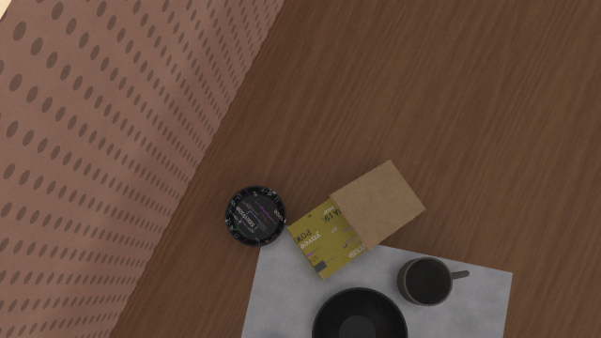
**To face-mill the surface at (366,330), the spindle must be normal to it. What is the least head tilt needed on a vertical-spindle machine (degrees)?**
0

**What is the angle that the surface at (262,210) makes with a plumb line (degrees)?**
90

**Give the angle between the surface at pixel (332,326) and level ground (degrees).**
37

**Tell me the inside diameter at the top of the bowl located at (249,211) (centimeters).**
10.0

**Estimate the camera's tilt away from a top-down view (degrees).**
10

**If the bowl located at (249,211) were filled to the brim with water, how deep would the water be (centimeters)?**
2.1

